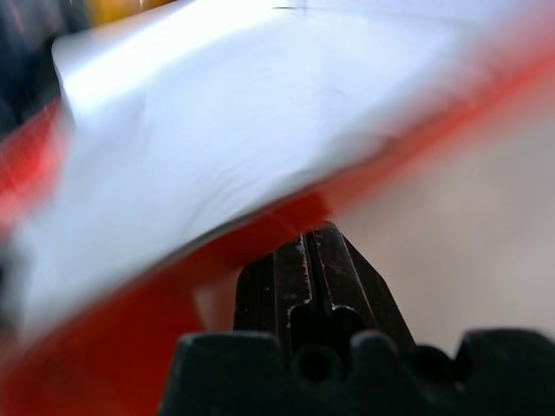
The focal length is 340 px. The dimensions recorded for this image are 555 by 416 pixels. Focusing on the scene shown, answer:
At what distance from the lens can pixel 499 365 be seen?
5.3cm

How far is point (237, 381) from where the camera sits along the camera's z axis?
0.166 feet

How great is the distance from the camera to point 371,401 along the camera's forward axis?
0.162 feet

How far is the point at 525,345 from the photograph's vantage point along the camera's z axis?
0.054 metres

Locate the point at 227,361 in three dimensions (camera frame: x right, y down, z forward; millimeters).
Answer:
(-7, 24, 53)

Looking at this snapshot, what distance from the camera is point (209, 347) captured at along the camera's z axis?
0.054 metres

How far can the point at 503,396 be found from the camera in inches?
1.90

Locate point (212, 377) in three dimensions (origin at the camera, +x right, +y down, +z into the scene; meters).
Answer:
(-0.009, 0.025, 0.051)

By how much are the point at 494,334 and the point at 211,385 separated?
4.6 cm

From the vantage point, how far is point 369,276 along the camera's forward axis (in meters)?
0.069

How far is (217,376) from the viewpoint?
2.00 inches

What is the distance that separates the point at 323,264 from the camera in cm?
7.0

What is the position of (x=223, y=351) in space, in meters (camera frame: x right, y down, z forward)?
(-0.008, 0.023, 0.054)
